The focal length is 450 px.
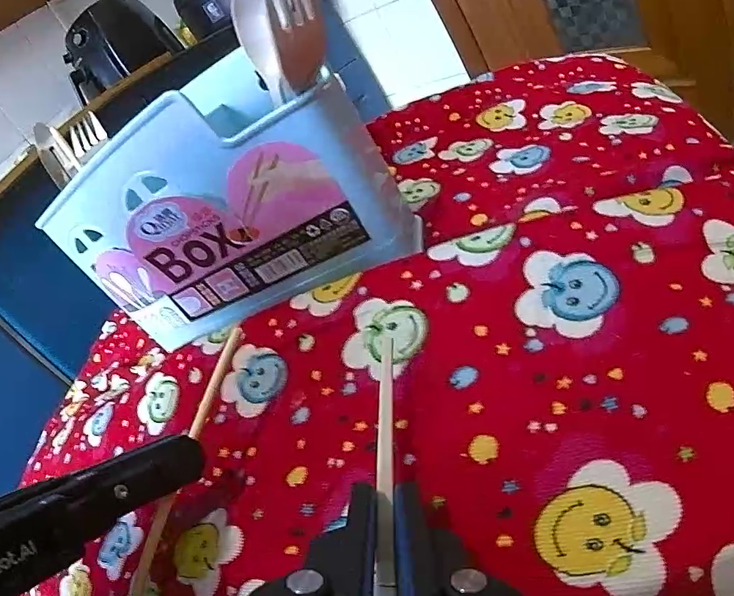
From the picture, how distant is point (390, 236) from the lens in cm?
22.2

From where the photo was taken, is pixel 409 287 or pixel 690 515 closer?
pixel 690 515

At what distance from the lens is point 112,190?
200 millimetres

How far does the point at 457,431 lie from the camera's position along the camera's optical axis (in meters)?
0.137

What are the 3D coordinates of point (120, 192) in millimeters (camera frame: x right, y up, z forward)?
(-123, 58, 200)

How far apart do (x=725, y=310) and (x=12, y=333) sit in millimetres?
774

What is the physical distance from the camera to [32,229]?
0.557m

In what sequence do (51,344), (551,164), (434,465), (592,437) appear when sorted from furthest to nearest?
(51,344)
(551,164)
(434,465)
(592,437)

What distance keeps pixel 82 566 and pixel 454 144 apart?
1.205 ft

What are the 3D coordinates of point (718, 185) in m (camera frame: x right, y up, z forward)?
(0.148, 0.057, 0.146)

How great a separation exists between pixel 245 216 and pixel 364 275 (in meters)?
0.064

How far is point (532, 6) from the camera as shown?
100.5cm

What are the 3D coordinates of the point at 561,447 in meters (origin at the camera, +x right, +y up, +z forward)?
(0.055, -0.041, 0.113)

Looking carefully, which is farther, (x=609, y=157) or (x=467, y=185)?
(x=467, y=185)

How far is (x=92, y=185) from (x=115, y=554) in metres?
0.189

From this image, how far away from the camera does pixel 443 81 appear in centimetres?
130.1

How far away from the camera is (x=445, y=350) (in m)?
0.162

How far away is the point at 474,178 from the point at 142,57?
0.991m

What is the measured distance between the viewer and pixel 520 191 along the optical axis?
0.778ft

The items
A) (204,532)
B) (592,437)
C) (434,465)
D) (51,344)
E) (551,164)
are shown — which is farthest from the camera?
(51,344)

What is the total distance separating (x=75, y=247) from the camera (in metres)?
0.232

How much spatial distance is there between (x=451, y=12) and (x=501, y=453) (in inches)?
52.69

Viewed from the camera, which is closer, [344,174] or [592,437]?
[592,437]
